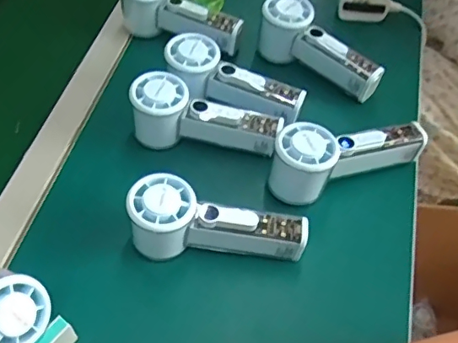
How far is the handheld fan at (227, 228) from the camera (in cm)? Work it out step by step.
Edges: (128, 218), (308, 220)
Real size ≈ 15.6 cm
Size in the image = √((308 - 128)² + (220 - 218)²) = 180 px
Focal length ≈ 510 px
Depth = focal length × real size / size in the image = 510 × 15.6 / 180 = 44.2 cm
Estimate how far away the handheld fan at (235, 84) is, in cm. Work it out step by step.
Edges: (165, 47), (296, 120)
Real size ≈ 15.9 cm
Size in the image = √((296 - 165)² + (120 - 47)²) = 150 px
Depth = focal length × real size / size in the image = 510 × 15.9 / 150 = 54.1 cm
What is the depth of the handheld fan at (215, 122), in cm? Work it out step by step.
Edges: (128, 95), (272, 154)
Real size ≈ 15.8 cm
Size in the image = √((272 - 128)² + (154 - 95)²) = 156 px
Depth = focal length × real size / size in the image = 510 × 15.8 / 156 = 51.7 cm
